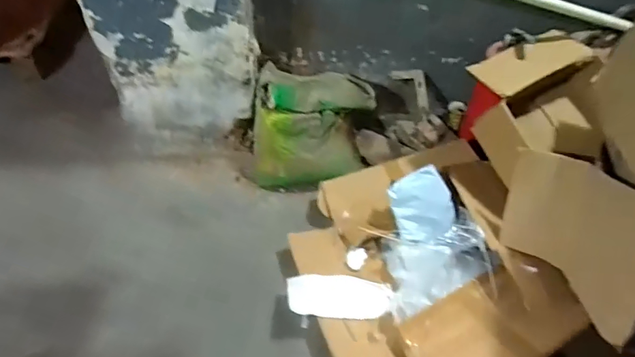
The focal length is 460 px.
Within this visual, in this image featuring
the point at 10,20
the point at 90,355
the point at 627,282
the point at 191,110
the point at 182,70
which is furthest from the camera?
the point at 10,20

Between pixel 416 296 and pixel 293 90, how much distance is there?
0.60 meters

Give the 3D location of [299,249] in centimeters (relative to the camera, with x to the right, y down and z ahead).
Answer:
(-4.4, 17.5, 113.3)

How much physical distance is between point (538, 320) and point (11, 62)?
198.0 cm

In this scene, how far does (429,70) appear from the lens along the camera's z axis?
134.3cm

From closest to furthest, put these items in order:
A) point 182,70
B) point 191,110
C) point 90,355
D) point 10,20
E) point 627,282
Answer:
1. point 627,282
2. point 90,355
3. point 182,70
4. point 191,110
5. point 10,20

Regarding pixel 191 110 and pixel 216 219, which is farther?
pixel 191 110

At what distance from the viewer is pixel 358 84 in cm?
124.0

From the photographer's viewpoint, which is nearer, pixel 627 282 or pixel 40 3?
pixel 627 282

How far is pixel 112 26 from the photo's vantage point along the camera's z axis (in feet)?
3.44

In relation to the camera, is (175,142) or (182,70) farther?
(175,142)

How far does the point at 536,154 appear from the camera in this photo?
96.2 centimetres

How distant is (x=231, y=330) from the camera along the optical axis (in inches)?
40.77

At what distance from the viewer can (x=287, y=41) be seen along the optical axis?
1228mm

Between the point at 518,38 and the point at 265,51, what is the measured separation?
2.099 feet

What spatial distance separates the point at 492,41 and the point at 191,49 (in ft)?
2.59

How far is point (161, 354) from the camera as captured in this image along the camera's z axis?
1.01 m

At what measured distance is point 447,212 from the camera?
1.13 m

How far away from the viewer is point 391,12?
1215mm

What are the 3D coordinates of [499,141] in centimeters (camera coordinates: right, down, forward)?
(41.1, -8.4, 104.3)

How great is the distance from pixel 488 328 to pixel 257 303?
0.51 meters

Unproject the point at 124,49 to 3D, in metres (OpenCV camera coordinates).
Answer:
(-0.461, -0.308, 1.100)

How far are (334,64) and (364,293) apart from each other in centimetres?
63.8
